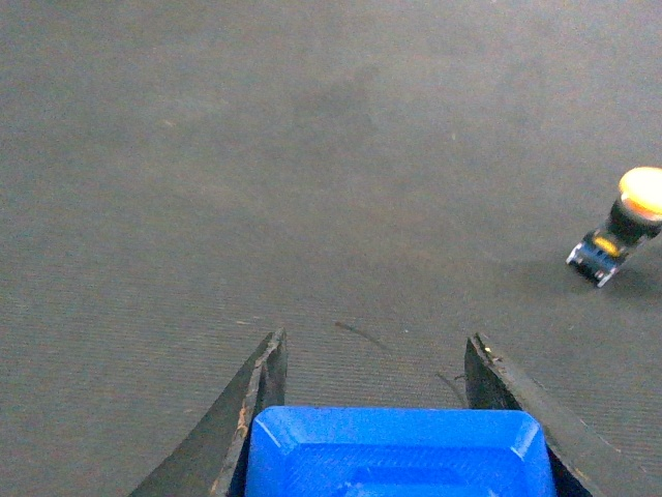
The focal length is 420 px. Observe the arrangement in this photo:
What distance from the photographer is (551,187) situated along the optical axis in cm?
37.1

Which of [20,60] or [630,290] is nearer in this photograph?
[630,290]

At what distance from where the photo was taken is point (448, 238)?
0.325 meters

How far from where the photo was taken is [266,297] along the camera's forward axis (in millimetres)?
283

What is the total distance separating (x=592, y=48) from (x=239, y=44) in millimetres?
487

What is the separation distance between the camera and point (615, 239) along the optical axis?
273 millimetres

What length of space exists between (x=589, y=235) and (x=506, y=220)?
2.68 inches

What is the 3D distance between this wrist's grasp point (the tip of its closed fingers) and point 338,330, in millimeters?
170

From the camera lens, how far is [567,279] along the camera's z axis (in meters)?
0.301

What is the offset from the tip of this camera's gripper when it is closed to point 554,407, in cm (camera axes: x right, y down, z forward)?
(2.9, 0.4, -2.7)

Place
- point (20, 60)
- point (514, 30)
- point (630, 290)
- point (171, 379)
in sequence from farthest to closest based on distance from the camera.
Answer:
point (514, 30) → point (20, 60) → point (630, 290) → point (171, 379)

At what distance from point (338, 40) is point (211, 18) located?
0.630 feet

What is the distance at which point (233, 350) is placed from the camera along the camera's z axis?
0.256 metres

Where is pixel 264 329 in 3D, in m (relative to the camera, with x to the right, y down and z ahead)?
(-0.048, 0.045, 0.266)

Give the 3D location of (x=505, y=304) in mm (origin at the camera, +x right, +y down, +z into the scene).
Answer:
(113, 32, 286)

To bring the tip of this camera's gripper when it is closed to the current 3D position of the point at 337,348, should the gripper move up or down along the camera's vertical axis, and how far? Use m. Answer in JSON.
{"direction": "down", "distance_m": 0.033}

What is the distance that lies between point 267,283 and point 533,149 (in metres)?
0.296

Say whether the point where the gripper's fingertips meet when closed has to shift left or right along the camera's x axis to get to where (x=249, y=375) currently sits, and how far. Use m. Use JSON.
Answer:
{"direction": "left", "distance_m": 0.026}

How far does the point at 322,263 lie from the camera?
0.304 metres

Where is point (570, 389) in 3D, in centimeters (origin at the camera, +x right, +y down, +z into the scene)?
(13.7, 7.8, 24.7)

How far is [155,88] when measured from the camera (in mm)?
460

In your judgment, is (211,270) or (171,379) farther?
(211,270)

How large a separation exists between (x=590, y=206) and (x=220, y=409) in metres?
0.374

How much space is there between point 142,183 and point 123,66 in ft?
0.752

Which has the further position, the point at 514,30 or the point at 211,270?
the point at 514,30

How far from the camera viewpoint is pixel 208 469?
0.061 m

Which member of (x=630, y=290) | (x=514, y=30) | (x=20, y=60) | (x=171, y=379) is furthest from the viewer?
(x=514, y=30)
